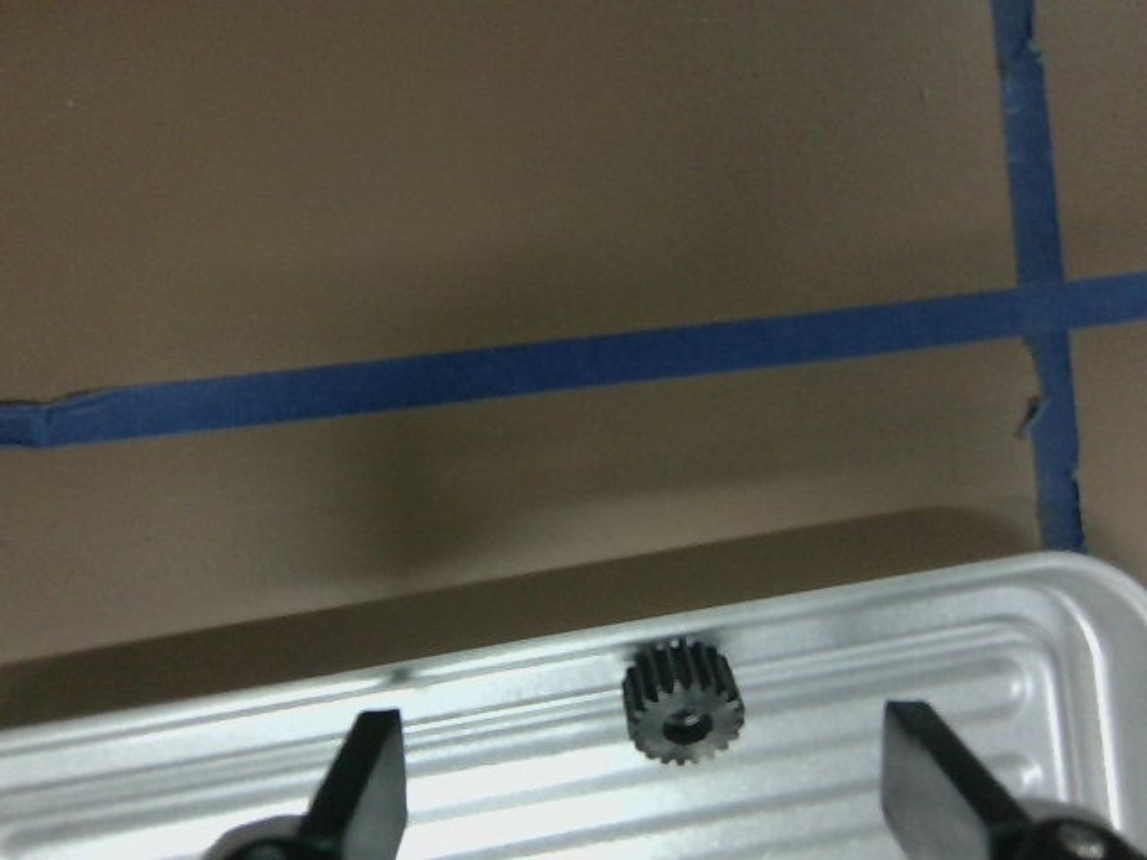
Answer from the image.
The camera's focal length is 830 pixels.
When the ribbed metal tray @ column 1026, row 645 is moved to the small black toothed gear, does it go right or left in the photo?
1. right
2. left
2. left
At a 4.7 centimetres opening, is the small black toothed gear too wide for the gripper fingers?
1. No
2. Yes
1. No
